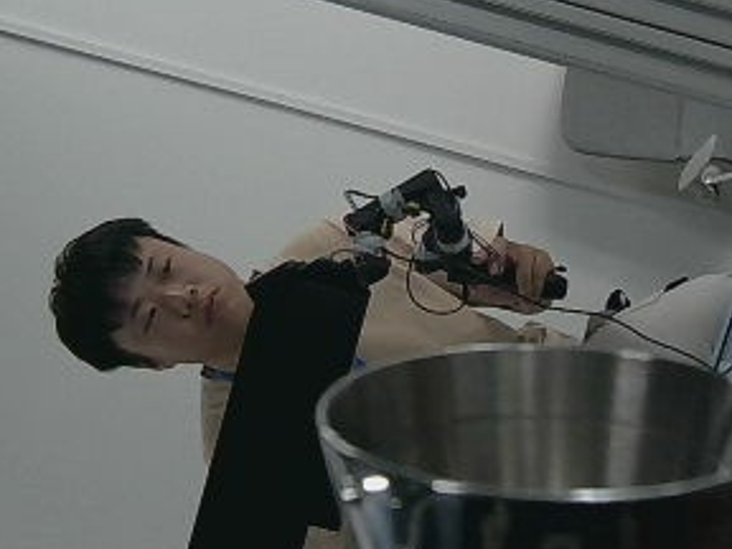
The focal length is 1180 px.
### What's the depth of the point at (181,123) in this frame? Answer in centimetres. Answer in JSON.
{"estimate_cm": 261.9}

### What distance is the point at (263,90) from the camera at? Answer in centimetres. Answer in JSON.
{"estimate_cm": 261.5}

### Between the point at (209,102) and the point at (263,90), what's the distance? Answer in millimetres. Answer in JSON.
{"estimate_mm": 120}

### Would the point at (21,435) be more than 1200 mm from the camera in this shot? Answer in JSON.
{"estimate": true}

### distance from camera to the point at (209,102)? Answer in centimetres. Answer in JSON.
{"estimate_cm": 261.9}

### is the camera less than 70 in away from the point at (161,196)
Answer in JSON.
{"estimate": false}

